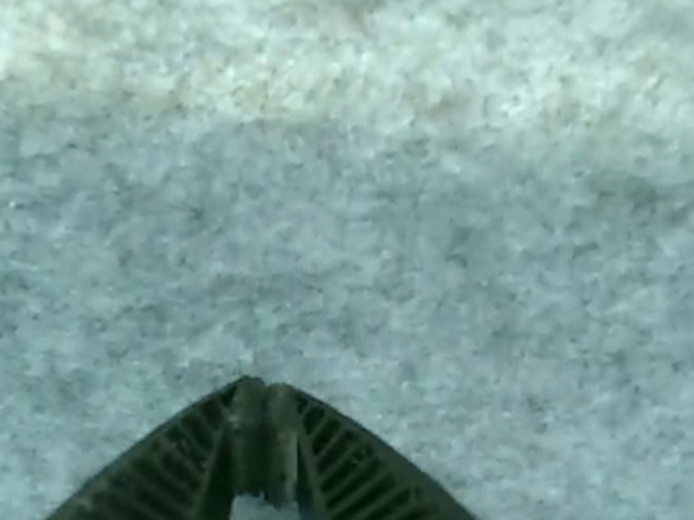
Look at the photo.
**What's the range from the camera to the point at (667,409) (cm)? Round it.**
About 13 cm

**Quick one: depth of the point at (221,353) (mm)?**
About 123 mm

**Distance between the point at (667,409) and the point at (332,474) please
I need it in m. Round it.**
About 0.06 m

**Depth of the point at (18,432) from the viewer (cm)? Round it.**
About 12 cm

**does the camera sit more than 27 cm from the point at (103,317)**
No

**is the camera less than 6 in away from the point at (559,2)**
Yes

